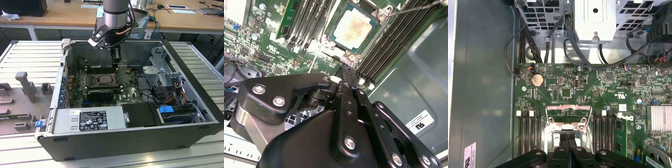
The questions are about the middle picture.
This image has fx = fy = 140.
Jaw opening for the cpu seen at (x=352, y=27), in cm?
4.3 cm

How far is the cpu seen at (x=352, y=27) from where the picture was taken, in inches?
7.5 in

